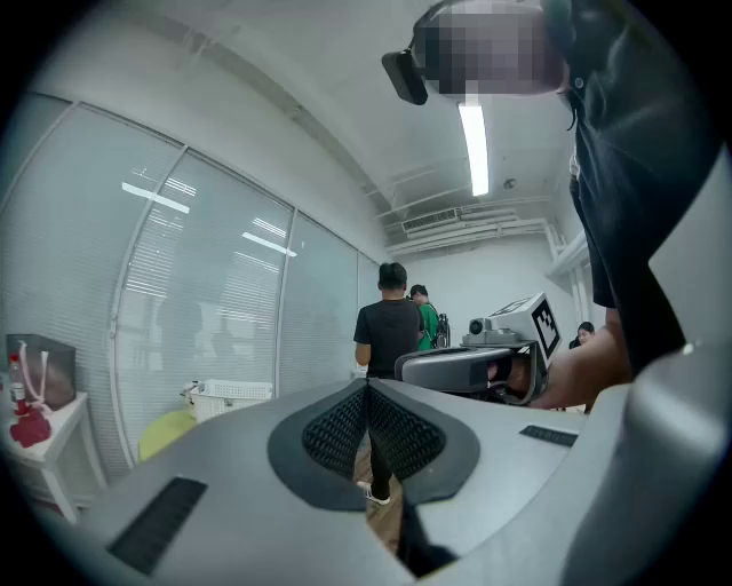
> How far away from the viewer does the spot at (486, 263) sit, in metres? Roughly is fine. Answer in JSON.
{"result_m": 2.5}
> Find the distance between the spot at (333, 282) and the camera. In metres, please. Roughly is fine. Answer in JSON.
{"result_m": 1.8}
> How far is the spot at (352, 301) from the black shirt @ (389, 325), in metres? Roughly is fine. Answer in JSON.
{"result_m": 1.1}
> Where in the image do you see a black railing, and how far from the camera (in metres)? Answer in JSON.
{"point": null, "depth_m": null}
